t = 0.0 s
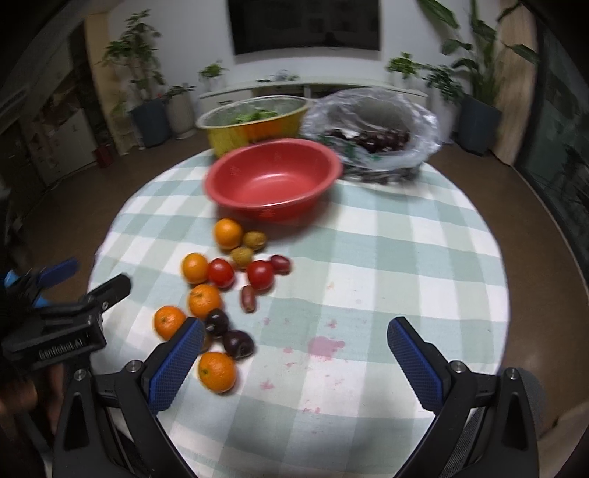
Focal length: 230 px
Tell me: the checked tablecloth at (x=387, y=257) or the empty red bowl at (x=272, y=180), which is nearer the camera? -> the checked tablecloth
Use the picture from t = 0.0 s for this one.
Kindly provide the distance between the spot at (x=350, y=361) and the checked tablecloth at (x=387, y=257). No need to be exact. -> 13 cm
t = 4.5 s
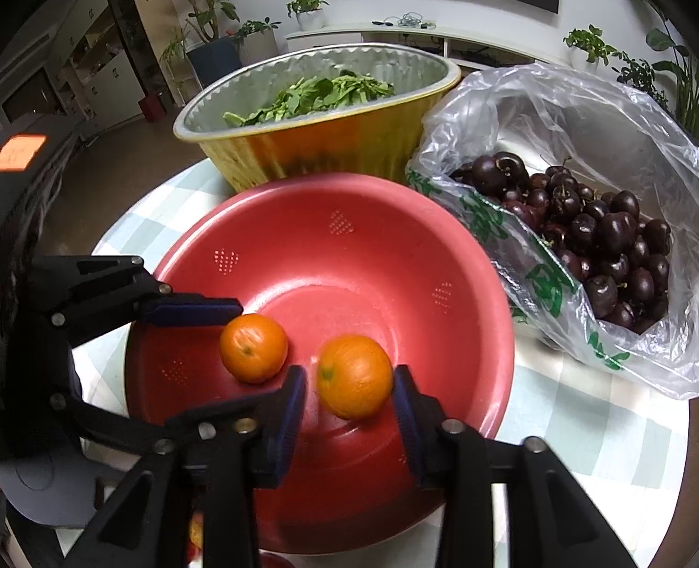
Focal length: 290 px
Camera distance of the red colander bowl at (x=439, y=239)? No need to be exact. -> 14 cm
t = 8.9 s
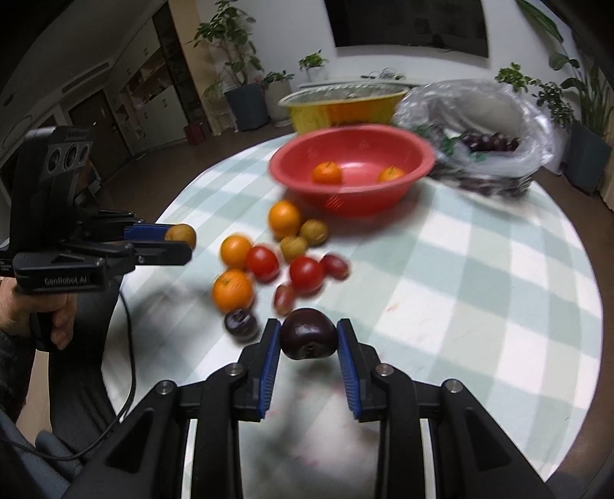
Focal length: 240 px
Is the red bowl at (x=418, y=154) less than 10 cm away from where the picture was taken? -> no
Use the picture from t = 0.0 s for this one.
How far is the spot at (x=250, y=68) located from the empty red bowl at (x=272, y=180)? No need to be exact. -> 212 cm
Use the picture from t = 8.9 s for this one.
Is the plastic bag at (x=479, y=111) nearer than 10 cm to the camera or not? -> no
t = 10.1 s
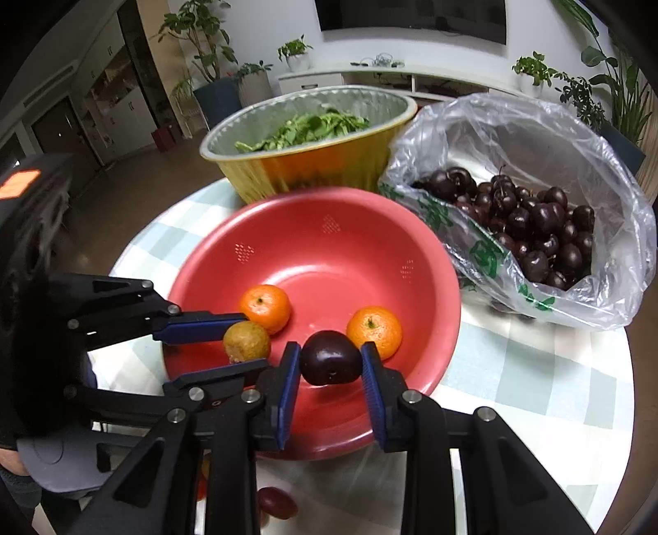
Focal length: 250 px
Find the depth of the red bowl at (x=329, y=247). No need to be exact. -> 22 cm
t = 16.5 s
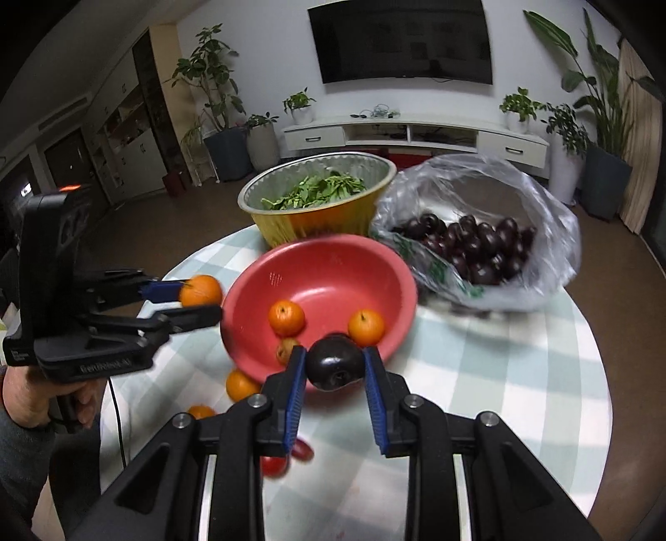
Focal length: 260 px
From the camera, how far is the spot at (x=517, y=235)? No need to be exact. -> 28 cm
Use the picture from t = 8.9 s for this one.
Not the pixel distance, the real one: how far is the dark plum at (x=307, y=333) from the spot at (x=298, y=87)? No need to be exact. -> 249 cm
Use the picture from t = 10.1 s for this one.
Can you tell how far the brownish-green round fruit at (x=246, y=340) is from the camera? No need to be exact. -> 13 cm
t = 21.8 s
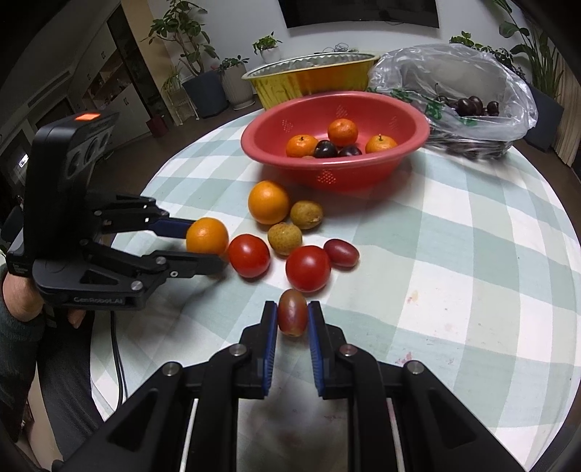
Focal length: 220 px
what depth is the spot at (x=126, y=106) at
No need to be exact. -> 218 cm
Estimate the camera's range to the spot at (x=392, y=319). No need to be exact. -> 13 cm
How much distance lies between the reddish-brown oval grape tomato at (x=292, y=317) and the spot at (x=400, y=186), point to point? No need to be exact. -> 17 cm
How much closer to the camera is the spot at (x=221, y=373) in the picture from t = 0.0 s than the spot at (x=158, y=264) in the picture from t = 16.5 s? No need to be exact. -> 130 cm
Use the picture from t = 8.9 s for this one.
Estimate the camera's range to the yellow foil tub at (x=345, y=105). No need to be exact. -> 28 cm
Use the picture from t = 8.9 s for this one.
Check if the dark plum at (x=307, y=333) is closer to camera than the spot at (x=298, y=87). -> yes
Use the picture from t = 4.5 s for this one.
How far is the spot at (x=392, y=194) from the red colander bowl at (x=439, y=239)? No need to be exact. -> 4 cm
